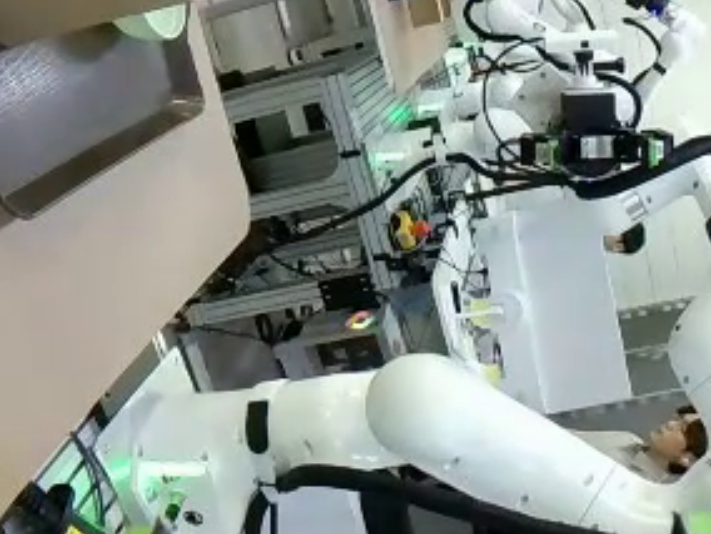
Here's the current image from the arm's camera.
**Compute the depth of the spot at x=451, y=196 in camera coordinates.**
2.68 m

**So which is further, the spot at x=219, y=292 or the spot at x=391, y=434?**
the spot at x=219, y=292

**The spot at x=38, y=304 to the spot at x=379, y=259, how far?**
1.90 m

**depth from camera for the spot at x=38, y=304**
0.65 m

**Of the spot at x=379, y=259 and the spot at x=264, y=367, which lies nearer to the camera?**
the spot at x=379, y=259

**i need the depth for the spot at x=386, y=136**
2.62 m

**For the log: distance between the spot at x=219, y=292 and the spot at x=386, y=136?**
0.67 m

